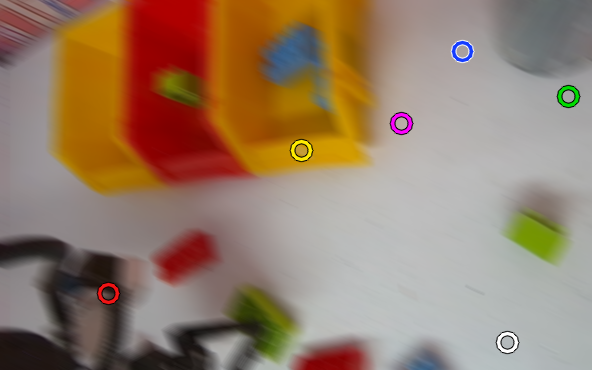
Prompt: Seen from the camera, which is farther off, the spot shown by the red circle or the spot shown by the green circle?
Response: The spot shown by the red circle.

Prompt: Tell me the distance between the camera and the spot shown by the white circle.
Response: 26.5 cm.

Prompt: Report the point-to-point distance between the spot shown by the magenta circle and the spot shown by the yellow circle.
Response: 9.1 cm.

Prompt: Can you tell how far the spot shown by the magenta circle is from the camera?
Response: 32.3 cm.

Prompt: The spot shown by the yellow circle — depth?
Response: 32.6 cm.

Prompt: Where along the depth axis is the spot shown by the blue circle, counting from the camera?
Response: 29.7 cm.

